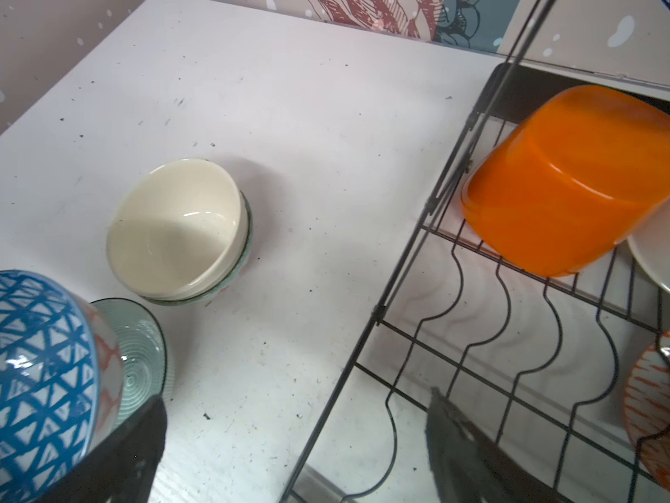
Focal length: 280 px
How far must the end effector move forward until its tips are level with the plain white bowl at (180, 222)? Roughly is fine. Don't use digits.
Twenty centimetres

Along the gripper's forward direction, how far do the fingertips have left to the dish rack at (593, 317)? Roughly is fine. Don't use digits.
Eleven centimetres

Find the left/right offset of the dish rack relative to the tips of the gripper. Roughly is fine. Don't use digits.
Twenty-four centimetres to the right

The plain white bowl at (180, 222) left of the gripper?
Yes

